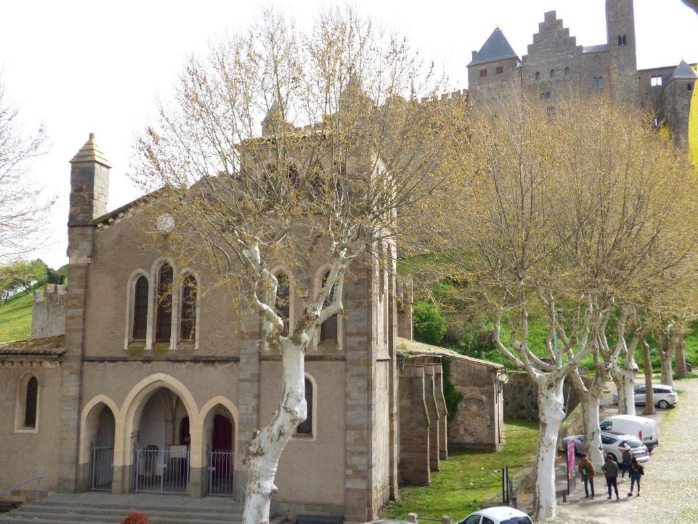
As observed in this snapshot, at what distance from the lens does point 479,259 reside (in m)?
20.2

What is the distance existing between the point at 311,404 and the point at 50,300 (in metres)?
38.1

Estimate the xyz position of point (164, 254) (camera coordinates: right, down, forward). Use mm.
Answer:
(-6321, -265, 22022)

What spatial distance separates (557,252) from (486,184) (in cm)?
307

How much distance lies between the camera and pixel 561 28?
243 feet

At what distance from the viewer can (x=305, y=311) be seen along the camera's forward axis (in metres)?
15.0

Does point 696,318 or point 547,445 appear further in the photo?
point 696,318

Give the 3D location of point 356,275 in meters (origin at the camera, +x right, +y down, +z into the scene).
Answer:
(0.24, 0.43, 20.60)

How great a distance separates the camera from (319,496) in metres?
19.8

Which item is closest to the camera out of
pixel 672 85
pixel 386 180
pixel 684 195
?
pixel 386 180

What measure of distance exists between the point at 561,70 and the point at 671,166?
176 feet

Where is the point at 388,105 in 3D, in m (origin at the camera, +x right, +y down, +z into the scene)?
(1.00, -3.97, 16.23)

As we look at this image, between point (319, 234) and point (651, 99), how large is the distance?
68.3 meters

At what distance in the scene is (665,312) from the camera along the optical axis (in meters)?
26.5

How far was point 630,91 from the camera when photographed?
2771 inches

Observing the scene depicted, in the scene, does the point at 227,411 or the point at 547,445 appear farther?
the point at 227,411

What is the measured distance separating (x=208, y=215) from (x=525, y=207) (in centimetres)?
921

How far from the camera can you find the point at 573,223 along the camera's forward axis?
1881 centimetres

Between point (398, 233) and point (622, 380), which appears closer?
point (398, 233)

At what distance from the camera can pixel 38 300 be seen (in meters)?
51.4

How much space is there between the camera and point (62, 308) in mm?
51204

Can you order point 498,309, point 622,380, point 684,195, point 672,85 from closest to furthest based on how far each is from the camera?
point 498,309 → point 684,195 → point 622,380 → point 672,85

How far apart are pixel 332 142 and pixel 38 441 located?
595 inches
